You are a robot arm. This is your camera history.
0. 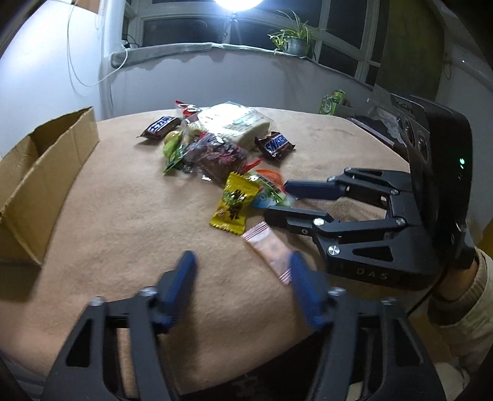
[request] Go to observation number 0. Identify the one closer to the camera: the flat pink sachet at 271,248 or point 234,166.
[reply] The flat pink sachet at 271,248.
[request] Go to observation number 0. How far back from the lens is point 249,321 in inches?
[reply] 3.9 in.
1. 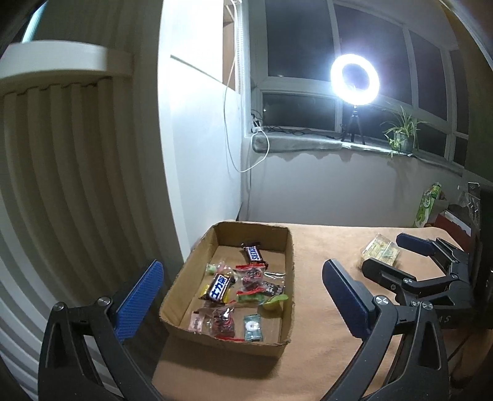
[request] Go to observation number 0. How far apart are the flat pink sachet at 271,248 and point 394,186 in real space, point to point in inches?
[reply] 4.7 in.
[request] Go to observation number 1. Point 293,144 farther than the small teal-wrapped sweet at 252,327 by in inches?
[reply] 22.4 in.
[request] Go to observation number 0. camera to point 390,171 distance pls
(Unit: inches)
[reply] 5.7 in.
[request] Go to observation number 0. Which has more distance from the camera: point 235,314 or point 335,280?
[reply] Point 335,280.
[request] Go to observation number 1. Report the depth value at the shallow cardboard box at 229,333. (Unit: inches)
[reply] 8.2 in.
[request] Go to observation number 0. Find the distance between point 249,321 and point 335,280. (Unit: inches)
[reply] 2.8 in.
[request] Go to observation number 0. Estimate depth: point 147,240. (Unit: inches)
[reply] 5.0 in.
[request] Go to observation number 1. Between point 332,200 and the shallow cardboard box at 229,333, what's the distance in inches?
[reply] 32.7 in.
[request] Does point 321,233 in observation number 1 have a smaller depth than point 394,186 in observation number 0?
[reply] No.
